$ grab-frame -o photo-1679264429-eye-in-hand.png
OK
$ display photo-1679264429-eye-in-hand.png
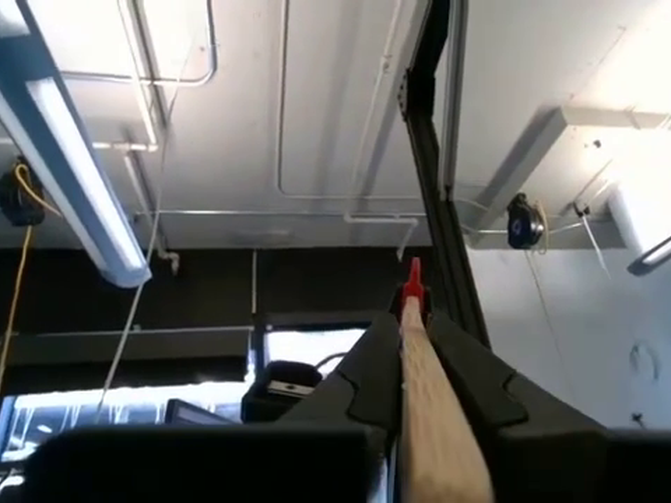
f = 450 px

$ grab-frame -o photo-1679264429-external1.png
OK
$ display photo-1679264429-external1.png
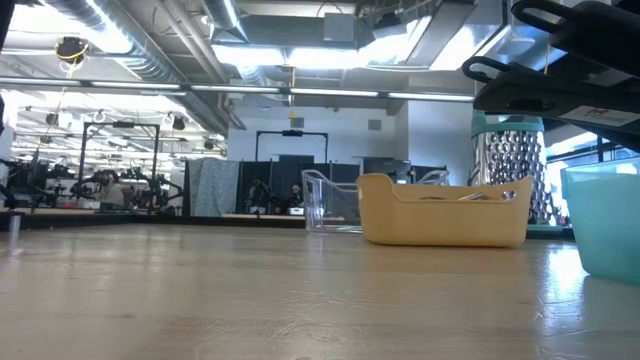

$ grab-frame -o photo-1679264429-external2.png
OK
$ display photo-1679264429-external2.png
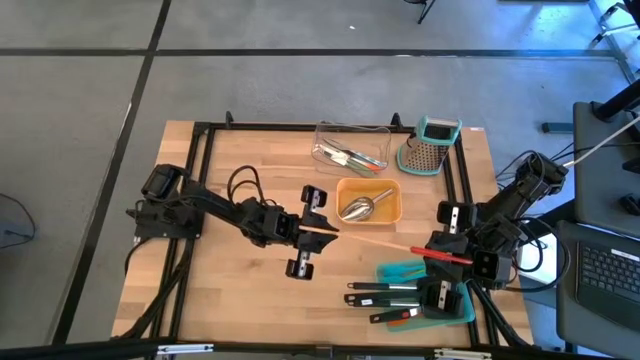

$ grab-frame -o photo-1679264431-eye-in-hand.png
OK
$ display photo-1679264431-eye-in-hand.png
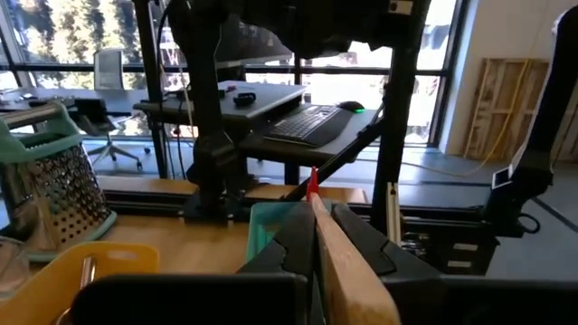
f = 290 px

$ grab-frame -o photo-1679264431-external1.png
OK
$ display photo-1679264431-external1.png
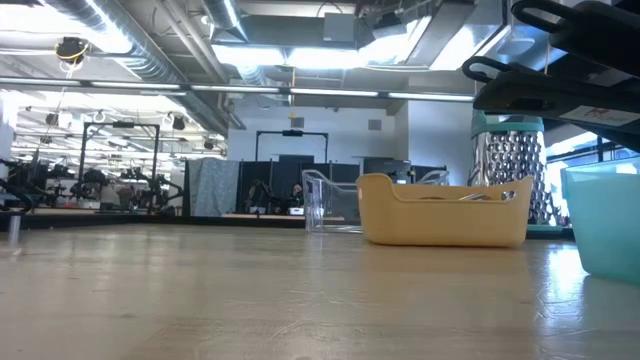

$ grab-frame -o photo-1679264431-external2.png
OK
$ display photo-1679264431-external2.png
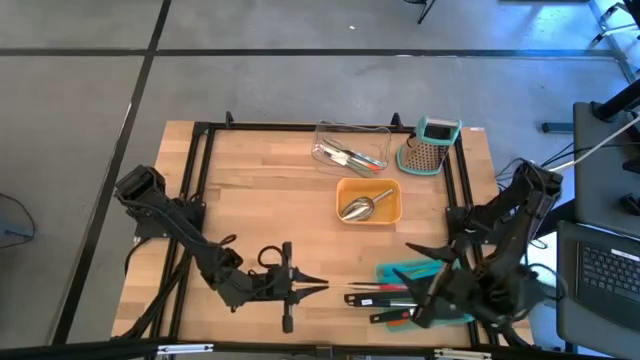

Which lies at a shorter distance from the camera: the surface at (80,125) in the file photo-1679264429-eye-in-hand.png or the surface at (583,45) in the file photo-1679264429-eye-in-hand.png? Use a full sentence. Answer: Of the surface at (80,125) in the file photo-1679264429-eye-in-hand.png and the surface at (583,45) in the file photo-1679264429-eye-in-hand.png, the shallower in depth is the surface at (80,125) in the file photo-1679264429-eye-in-hand.png.
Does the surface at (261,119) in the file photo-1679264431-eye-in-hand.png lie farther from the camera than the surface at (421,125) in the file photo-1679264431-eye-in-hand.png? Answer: No
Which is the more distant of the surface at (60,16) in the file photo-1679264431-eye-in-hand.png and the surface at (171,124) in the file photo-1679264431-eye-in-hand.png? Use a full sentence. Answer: Measured from the camera, the farther of the surface at (60,16) in the file photo-1679264431-eye-in-hand.png and the surface at (171,124) in the file photo-1679264431-eye-in-hand.png is the surface at (60,16) in the file photo-1679264431-eye-in-hand.png.
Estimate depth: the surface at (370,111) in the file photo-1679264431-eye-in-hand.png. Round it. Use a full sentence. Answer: The surface at (370,111) in the file photo-1679264431-eye-in-hand.png is at a depth of 126cm.
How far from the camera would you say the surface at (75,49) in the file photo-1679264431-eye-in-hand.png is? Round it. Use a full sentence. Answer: The distance between the lens and the surface at (75,49) in the file photo-1679264431-eye-in-hand.png is 316cm.
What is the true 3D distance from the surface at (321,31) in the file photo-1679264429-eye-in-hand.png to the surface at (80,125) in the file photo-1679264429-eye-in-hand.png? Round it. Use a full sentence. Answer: The Euclidean distance from the surface at (321,31) in the file photo-1679264429-eye-in-hand.png to the surface at (80,125) in the file photo-1679264429-eye-in-hand.png measures 110cm.
